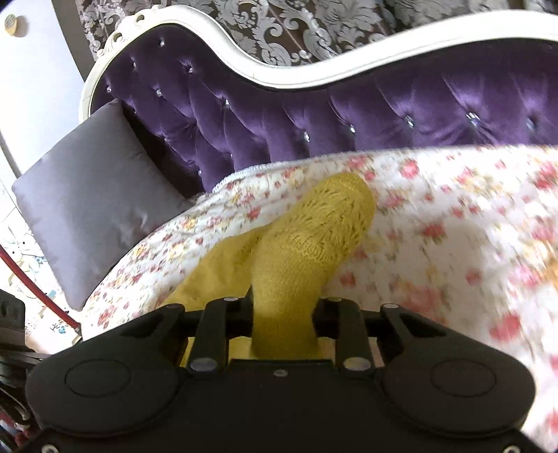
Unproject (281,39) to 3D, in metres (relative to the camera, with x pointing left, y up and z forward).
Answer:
(0.001, 0.351, 0.380)

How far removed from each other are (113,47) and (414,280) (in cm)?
84.6

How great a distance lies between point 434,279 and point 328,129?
31.6cm

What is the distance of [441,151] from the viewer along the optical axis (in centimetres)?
25.2

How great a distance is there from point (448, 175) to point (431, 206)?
0.173ft

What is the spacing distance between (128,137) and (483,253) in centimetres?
63.4

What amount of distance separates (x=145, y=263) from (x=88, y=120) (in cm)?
38.1

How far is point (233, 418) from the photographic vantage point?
0.040 m

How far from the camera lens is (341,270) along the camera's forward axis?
0.219 metres

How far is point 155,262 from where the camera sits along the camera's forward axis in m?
0.391

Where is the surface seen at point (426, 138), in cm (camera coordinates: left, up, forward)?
(-19.7, 12.7, 29.9)

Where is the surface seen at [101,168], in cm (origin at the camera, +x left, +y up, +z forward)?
(38.2, 13.3, 44.0)

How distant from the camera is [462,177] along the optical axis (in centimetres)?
22.9

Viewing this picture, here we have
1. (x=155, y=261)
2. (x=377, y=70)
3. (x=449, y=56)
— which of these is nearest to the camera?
(x=449, y=56)

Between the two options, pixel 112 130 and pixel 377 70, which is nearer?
pixel 377 70

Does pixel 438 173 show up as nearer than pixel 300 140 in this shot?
Yes

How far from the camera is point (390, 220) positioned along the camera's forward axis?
0.790 feet

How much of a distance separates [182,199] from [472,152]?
1.748ft

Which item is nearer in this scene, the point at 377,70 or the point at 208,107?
the point at 377,70

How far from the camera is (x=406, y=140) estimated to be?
32.4cm

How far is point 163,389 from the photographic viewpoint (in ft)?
0.147

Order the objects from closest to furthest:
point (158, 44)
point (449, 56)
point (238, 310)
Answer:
1. point (238, 310)
2. point (449, 56)
3. point (158, 44)

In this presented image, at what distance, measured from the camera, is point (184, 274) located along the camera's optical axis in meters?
0.327
